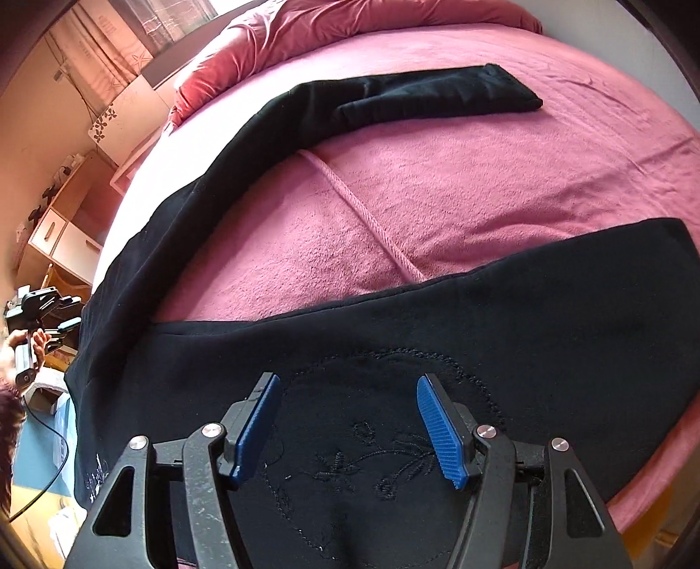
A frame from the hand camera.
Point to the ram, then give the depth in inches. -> I'd need a view that shows the ram, and this one doesn't.
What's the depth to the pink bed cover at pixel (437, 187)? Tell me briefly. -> The range from the camera to the pink bed cover at pixel (437, 187) is 7.9 in.
